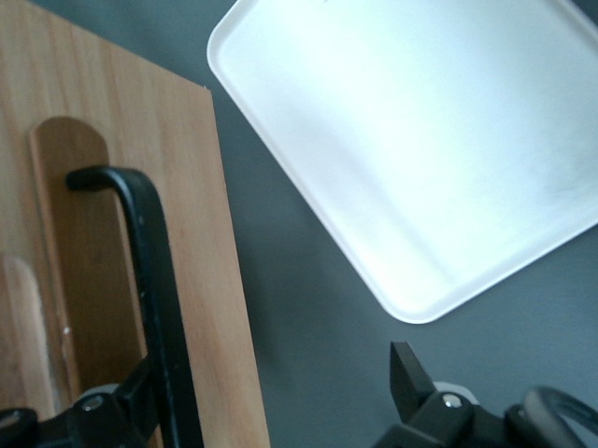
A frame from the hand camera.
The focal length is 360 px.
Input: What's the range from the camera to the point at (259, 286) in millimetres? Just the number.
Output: 418
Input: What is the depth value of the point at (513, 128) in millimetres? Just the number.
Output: 305
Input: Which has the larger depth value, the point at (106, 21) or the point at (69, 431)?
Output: point at (106, 21)
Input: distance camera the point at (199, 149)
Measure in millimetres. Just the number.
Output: 237
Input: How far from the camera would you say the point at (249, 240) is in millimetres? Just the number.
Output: 417
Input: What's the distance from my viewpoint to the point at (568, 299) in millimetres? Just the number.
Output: 299
